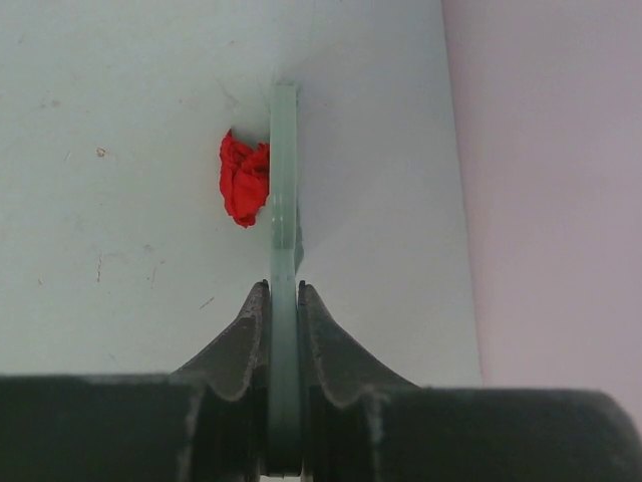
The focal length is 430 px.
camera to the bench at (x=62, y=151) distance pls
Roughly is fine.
Around 18 cm
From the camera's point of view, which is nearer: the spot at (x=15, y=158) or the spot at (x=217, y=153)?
The spot at (x=15, y=158)
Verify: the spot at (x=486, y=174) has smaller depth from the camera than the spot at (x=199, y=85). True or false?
False
